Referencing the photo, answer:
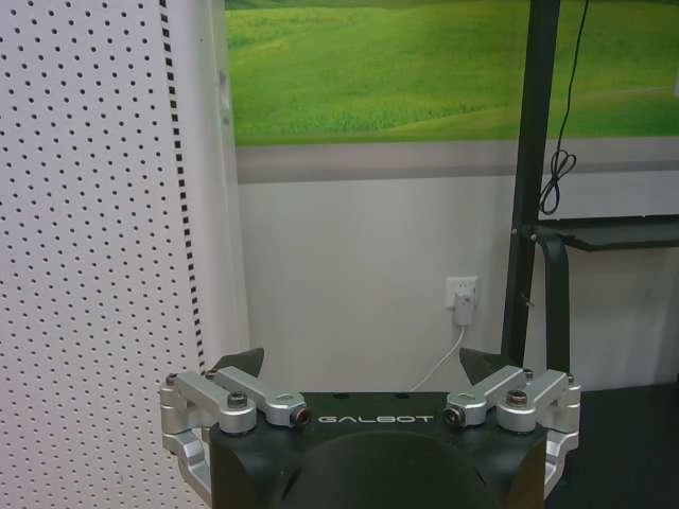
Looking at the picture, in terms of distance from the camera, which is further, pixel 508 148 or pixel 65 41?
pixel 508 148

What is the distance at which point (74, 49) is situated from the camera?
409 millimetres

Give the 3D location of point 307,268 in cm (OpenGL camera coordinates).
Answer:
(-8.6, -1.7, -103.6)

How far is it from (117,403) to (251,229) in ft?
1.807

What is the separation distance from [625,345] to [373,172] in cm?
88.2

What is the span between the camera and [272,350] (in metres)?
1.082

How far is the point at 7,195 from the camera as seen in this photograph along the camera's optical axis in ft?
1.429

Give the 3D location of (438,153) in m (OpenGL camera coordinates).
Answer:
(0.230, 0.259, -0.992)

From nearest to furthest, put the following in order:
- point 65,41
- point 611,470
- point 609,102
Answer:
point 65,41 → point 611,470 → point 609,102

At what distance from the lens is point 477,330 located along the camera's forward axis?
1124 millimetres

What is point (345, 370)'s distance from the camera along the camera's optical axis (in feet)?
3.676

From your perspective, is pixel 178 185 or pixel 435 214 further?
pixel 435 214

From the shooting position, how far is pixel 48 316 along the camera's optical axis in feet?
1.551

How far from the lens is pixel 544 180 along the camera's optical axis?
1.027 meters

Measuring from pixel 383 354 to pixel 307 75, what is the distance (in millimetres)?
715

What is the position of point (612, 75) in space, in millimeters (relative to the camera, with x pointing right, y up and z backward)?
(644, 443, -982)

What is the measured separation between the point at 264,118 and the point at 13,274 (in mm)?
614

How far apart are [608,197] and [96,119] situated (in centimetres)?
113.2

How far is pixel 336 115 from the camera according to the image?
94.7 centimetres

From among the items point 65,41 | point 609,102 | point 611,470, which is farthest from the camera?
point 609,102

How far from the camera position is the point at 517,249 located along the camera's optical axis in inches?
36.66

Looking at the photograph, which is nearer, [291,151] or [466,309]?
[291,151]

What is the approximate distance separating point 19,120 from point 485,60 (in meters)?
0.899
